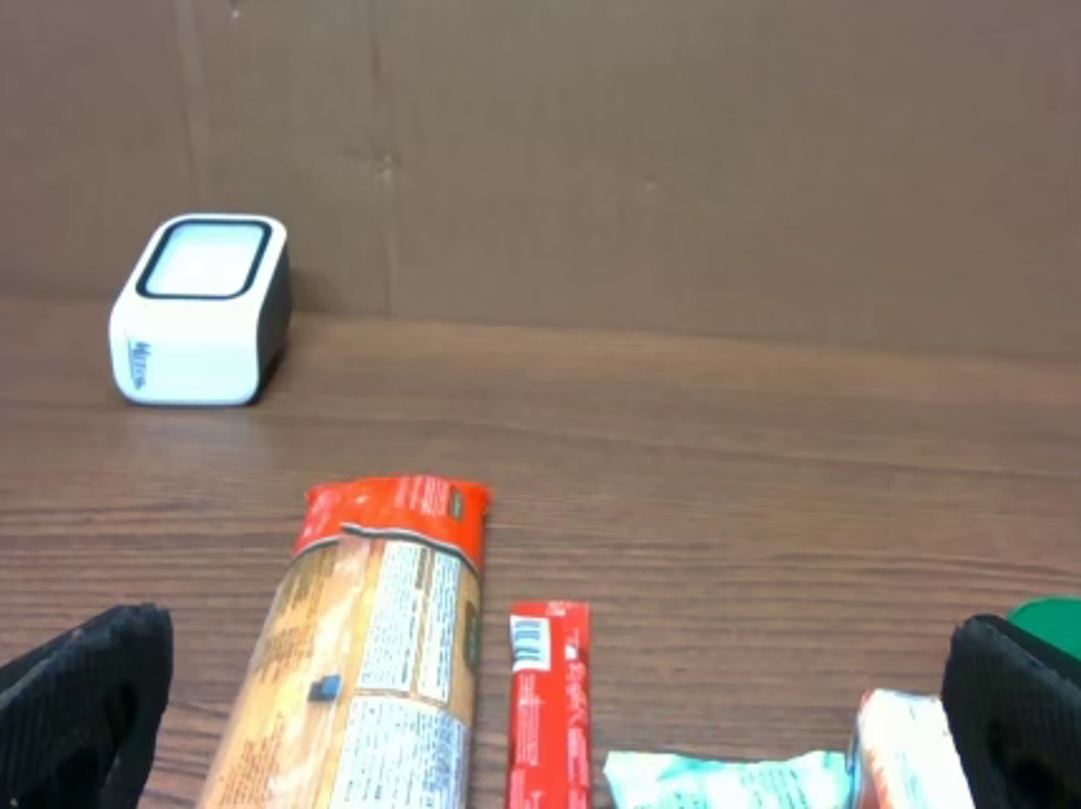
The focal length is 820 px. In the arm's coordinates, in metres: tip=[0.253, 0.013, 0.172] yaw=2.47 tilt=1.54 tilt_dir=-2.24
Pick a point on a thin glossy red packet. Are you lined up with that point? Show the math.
Thin glossy red packet: pixel (551, 760)
Going straight down, the gripper lands: below the picture
Gap right in the picture ~ 0.003 m
Gap up in the picture ~ 0.117 m
Picture right, in the arm's axes = (cos(yaw), sin(yaw)) = (cos(2.47), sin(2.47)) = (-0.783, 0.622)
Picture up, in the arm's axes = (-sin(yaw), cos(yaw)) = (-0.622, -0.783)
Move = gap right * picture right + gap up * picture up = 0.003 * (-0.783, 0.622) + 0.117 * (-0.622, -0.783) = (-0.075, -0.090) m
Goal = tip + move = (0.253, 0.013) + (-0.075, -0.090) = (0.178, -0.077) m
Distance to move = sqrt((-0.075)**2 + (-0.090)**2) = 0.117 m
Lined up (within 0.02 m)? 0.117 >= 0.02, so no
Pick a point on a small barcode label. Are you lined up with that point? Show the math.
Small barcode label: pixel (529, 629)
Going straight down, the gripper lands: below the picture
Gap right in the picture ~ -0.008 m
Gap up in the picture ~ 0.184 m
Picture right, in the arm's axes = (cos(yaw), sin(yaw)) = (cos(2.47), sin(2.47)) = (-0.783, 0.622)
Picture up, in the arm's axes = (-sin(yaw), cos(yaw)) = (-0.622, -0.783)
Move = gap right * picture right + gap up * picture up = -0.008 * (-0.783, 0.622) + 0.184 * (-0.622, -0.783) = (-0.108, -0.149) m
Goal = tip + move = (0.253, 0.013) + (-0.108, -0.149) = (0.145, -0.136) m
Distance to move = sqrt((-0.108)**2 + (-0.149)**2) = 0.184 m
Lined up (within 0.02 m)? 0.184 >= 0.02, so no
